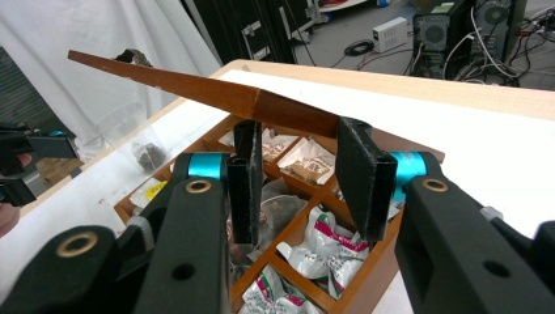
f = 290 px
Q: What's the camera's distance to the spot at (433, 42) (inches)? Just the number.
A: 52.6
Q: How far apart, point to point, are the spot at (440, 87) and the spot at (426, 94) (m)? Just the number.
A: 0.026
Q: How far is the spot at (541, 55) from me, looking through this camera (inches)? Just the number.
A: 53.4
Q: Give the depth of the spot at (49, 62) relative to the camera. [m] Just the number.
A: 1.403
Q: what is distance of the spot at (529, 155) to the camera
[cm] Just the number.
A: 25.5
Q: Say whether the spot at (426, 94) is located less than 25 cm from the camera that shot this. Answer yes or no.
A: No.
